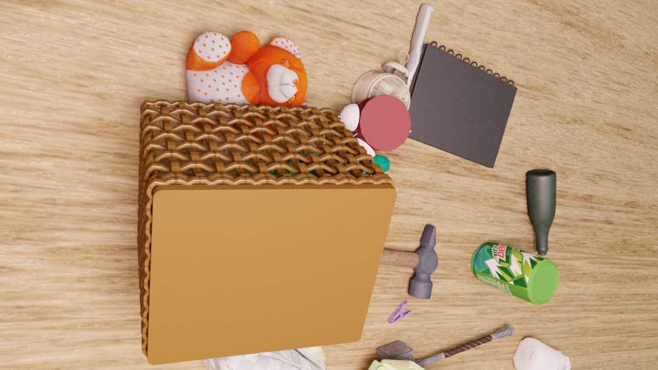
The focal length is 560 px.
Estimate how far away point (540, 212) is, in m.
1.087
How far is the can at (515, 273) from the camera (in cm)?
102.6
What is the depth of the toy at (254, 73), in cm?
75.8
